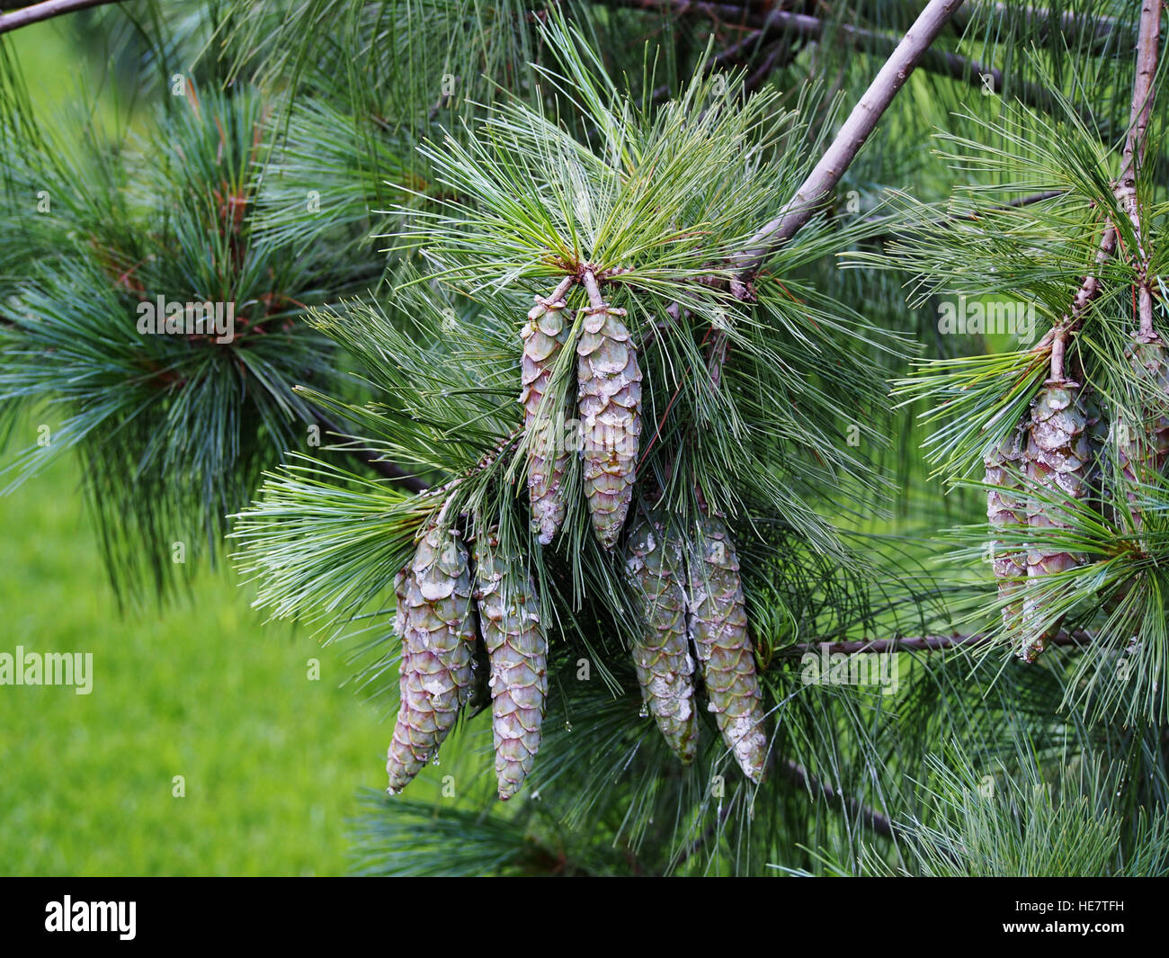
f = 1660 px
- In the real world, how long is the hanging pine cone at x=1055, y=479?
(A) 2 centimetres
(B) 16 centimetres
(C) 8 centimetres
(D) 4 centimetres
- (B) 16 centimetres
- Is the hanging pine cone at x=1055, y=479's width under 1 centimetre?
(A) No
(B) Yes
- (A) No
